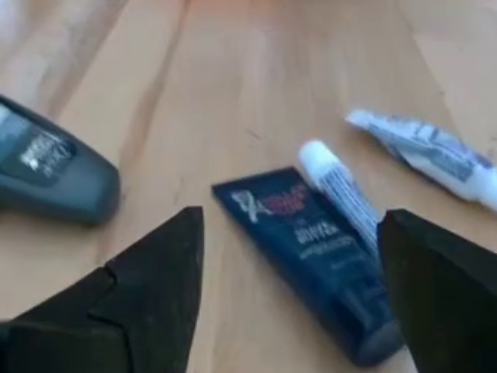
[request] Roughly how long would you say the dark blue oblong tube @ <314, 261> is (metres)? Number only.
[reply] 0.098
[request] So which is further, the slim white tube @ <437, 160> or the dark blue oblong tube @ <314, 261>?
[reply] slim white tube
